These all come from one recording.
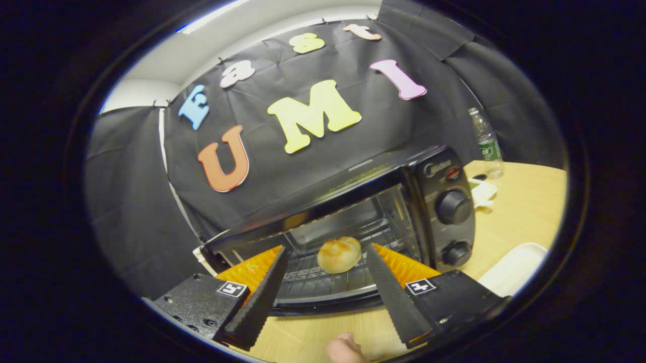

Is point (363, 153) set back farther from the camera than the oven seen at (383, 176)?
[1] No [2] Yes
2
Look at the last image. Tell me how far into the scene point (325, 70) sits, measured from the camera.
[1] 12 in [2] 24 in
2
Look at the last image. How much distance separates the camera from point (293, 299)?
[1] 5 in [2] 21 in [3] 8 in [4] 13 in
3
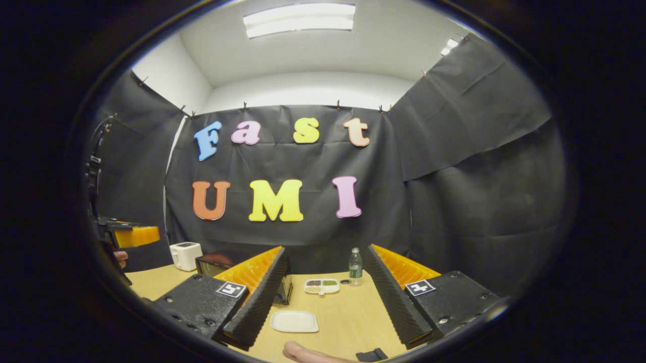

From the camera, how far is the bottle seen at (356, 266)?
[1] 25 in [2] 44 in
1
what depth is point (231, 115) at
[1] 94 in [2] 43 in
2
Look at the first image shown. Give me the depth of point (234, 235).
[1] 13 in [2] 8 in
2
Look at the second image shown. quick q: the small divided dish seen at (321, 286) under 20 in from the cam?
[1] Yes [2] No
2
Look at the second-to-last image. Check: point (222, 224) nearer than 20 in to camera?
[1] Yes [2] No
2
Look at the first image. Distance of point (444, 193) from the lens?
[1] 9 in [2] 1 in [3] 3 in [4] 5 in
4
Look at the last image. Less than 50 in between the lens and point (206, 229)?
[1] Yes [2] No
1
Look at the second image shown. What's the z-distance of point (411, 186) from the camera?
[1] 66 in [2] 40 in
2
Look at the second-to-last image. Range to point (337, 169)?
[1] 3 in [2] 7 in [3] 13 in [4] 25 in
4
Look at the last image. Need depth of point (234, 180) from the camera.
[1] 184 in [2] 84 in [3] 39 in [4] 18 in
3
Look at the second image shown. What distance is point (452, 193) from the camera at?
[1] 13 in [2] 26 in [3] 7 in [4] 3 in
2
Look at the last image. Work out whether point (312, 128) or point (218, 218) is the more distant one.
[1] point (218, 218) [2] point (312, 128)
2
